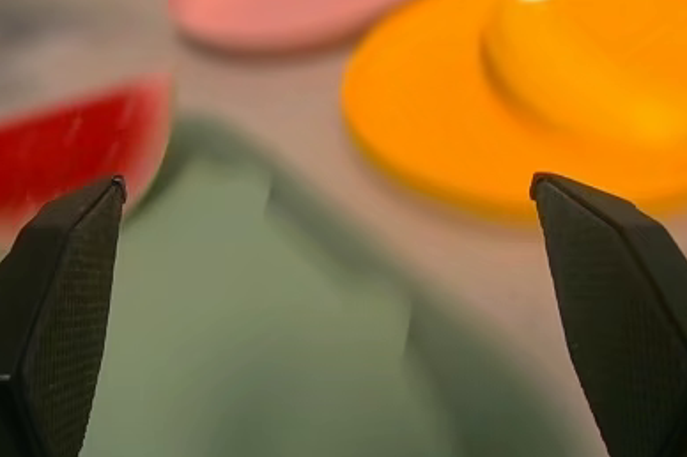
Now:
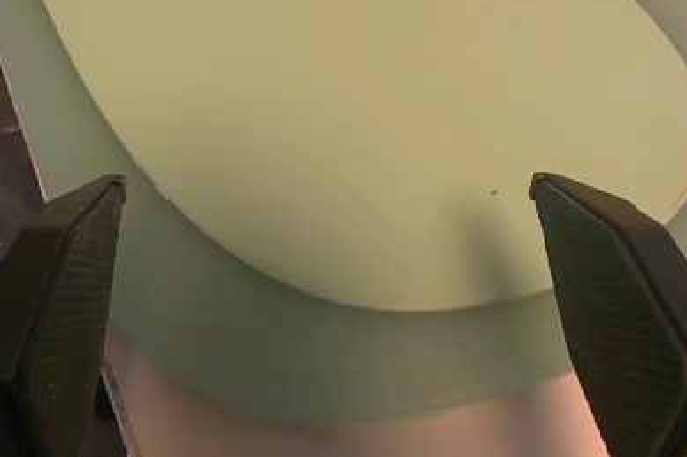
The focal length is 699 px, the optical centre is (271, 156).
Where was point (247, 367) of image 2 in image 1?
out of view
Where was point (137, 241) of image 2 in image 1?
out of view
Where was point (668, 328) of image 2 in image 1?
on the gripper
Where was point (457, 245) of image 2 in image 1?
out of view
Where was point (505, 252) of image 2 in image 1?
out of view
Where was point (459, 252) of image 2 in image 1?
out of view
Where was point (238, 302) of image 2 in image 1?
out of view
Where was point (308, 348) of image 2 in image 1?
out of view
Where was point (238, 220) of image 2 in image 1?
out of view
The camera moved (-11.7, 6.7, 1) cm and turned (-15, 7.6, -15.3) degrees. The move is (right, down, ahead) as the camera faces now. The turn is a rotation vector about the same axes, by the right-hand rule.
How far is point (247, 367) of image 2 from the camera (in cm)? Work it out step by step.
Same point in image 1: out of view, so can't triangulate
Depth: about 14.2 cm
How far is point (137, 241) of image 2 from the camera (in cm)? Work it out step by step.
Same point in image 1: out of view, so can't triangulate
Depth: about 16.1 cm
